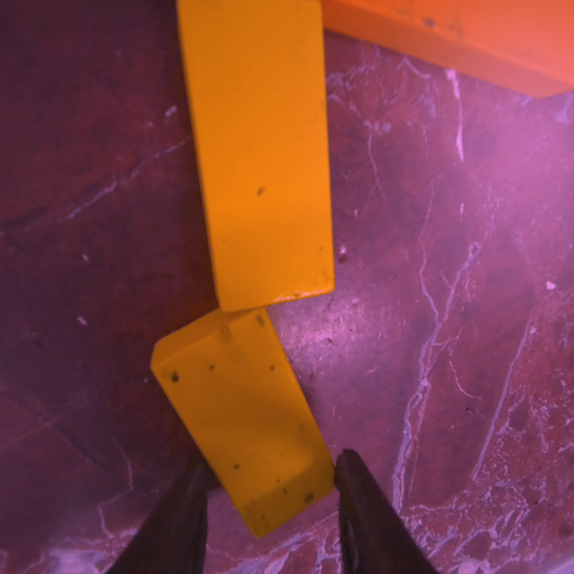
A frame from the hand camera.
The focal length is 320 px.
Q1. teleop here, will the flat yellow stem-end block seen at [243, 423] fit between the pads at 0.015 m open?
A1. No.

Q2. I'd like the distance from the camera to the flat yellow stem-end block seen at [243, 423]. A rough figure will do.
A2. Approx. 0.08 m.

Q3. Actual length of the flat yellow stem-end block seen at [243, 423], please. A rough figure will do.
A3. Approx. 0.06 m.

